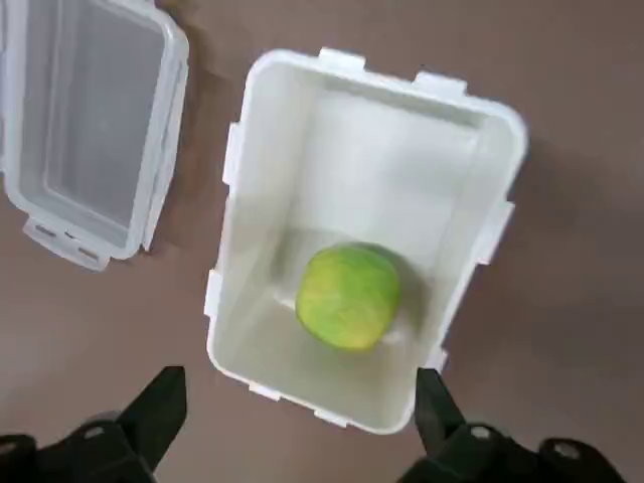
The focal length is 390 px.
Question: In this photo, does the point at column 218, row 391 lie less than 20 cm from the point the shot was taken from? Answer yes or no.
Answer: No

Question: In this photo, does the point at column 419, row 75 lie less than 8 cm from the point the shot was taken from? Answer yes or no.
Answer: No

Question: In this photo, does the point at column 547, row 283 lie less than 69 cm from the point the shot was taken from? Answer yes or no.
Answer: Yes

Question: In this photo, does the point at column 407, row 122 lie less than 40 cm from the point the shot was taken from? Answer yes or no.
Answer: Yes

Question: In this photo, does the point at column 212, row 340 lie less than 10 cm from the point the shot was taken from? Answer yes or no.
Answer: No

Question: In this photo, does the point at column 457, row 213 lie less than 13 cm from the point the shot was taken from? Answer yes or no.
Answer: No

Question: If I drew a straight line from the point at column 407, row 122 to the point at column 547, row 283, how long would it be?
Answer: 16.8 cm

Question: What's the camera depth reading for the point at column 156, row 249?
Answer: 39.1 cm

